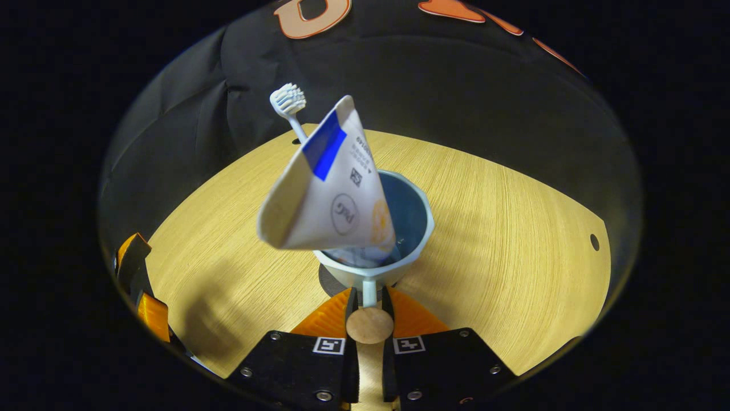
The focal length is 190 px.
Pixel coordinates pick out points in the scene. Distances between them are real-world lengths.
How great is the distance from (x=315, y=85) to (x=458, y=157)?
1.453 feet

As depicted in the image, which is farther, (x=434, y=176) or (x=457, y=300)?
(x=434, y=176)

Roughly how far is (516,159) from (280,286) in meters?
0.526

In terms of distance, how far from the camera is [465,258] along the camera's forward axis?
197mm

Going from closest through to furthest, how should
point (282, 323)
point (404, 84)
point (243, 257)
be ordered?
point (282, 323) → point (243, 257) → point (404, 84)

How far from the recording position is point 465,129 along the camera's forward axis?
0.334m

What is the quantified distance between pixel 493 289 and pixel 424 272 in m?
0.095

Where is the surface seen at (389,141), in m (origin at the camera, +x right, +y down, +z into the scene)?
(0.059, -0.199, 0.429)

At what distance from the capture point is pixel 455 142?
37.8cm

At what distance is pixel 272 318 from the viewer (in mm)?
160

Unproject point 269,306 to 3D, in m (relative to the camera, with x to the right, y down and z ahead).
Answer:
(-0.118, 0.132, 0.172)

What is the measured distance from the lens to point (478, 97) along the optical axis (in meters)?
0.247

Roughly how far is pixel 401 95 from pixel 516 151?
305 mm

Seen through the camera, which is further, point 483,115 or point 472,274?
point 483,115

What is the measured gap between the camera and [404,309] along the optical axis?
0.091 m

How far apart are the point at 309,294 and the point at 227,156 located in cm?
66.2

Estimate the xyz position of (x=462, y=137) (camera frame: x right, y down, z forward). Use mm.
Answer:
(227, -195, 356)

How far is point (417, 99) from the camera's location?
0.335 meters

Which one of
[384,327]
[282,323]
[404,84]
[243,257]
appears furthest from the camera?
[404,84]

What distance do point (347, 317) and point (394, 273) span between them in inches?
1.72

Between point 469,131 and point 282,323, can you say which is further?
point 469,131

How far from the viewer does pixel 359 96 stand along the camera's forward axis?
381 mm

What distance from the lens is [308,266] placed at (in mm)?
211
